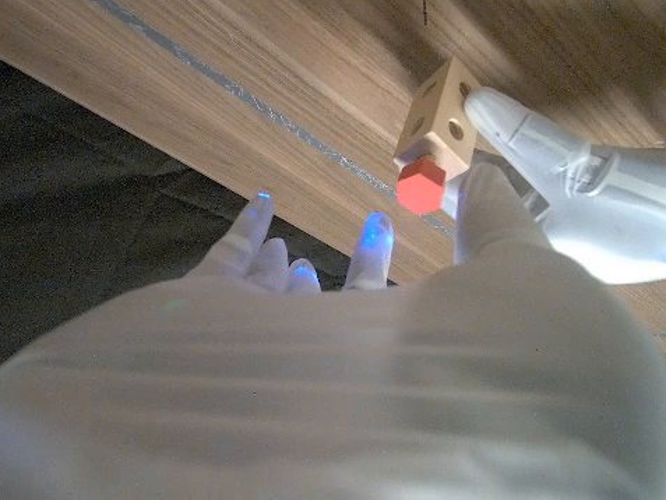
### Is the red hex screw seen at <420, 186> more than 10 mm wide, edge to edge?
yes

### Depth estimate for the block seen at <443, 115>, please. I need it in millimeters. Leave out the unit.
148

